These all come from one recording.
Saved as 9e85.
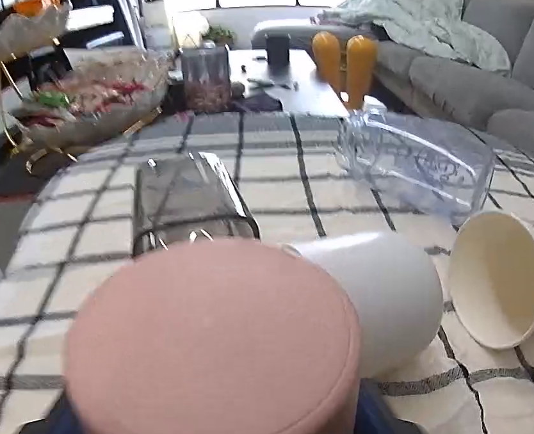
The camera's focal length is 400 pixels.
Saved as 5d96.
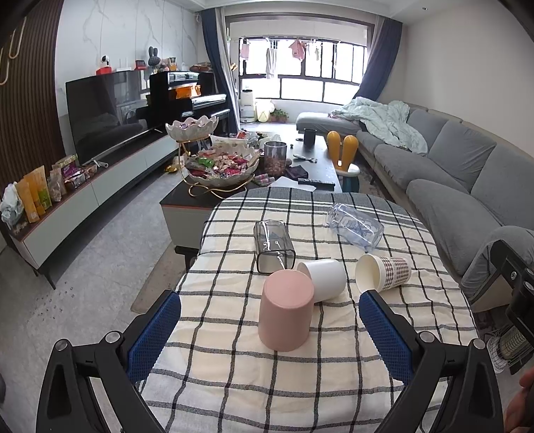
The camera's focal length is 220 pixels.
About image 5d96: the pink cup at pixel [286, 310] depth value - 8.2 inches
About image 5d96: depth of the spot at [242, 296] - 13.1 inches
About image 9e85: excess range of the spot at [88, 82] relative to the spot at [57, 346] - 20.5 inches
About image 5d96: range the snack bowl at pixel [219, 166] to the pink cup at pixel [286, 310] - 26.2 inches
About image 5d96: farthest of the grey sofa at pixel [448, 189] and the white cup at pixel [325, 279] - The grey sofa
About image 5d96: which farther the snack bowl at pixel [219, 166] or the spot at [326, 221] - The snack bowl at pixel [219, 166]
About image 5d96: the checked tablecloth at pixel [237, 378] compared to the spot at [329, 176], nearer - The checked tablecloth at pixel [237, 378]
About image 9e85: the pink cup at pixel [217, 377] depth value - 2.4 inches
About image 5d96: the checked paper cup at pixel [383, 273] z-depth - 11.7 inches
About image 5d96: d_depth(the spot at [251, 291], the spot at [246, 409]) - 6.3 inches
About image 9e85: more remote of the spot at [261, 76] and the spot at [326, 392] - The spot at [261, 76]
